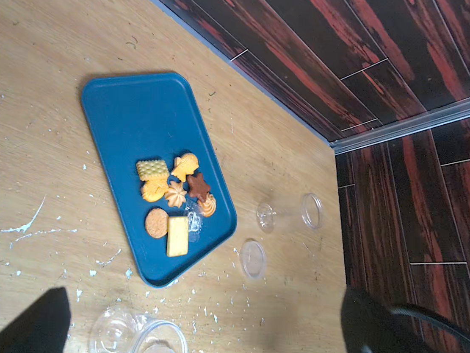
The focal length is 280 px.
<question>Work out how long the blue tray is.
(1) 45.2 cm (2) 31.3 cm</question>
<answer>(2) 31.3 cm</answer>
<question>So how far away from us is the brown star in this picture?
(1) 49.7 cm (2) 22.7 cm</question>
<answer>(1) 49.7 cm</answer>
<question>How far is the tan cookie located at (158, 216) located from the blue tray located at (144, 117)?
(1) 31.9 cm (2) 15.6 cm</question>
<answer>(2) 15.6 cm</answer>
